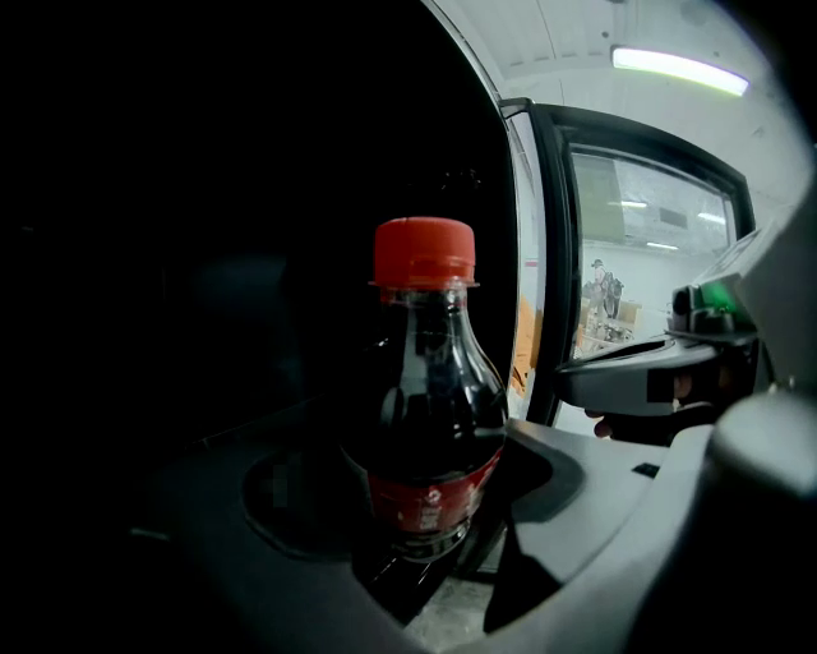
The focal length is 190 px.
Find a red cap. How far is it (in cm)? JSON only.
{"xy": [424, 252], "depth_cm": 7.8}
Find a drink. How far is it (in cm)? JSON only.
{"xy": [428, 409], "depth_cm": 7.9}
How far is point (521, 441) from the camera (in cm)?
8.7
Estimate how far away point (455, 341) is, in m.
0.09
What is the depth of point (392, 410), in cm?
8.2
